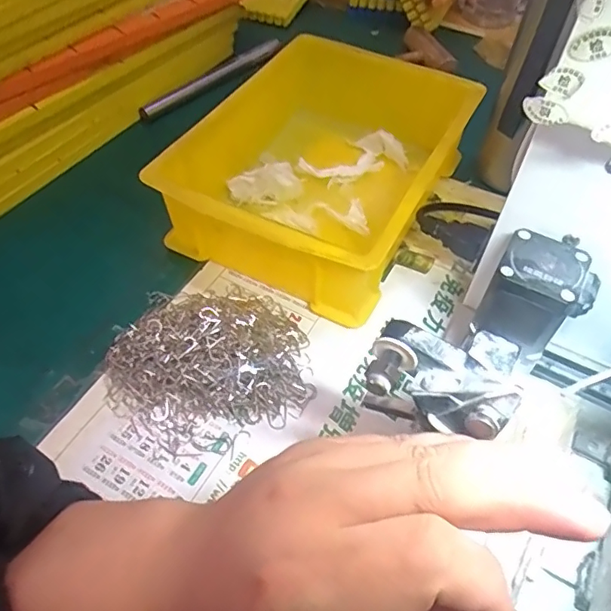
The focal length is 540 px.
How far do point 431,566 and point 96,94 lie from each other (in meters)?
0.469

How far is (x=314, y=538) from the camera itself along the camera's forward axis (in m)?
0.156

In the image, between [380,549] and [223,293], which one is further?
[223,293]

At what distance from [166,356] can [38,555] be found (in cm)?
15.2

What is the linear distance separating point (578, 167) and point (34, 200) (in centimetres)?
41.3

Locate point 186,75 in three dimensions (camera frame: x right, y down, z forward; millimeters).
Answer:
(-123, -239, 557)

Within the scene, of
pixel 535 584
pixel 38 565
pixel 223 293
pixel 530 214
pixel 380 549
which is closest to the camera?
pixel 380 549

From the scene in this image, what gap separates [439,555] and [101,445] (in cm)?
24.3

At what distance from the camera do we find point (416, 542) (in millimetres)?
146

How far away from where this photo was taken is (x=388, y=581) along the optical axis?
14.4cm

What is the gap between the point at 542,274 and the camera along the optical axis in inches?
10.87

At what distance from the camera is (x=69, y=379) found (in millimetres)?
355

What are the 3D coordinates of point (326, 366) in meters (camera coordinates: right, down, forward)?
(0.014, 0.042, 0.365)

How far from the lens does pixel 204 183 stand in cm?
42.1

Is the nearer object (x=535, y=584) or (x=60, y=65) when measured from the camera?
(x=535, y=584)

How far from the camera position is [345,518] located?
0.520ft

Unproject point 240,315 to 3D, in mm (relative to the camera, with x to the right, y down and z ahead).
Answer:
(-46, 7, 376)

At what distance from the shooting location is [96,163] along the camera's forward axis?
49.0cm

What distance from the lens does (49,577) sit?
0.210 meters

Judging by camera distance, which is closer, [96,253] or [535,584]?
[535,584]

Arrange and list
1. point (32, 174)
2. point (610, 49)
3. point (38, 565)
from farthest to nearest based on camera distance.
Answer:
point (32, 174)
point (38, 565)
point (610, 49)

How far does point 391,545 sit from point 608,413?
238 mm

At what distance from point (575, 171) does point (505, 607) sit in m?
0.208
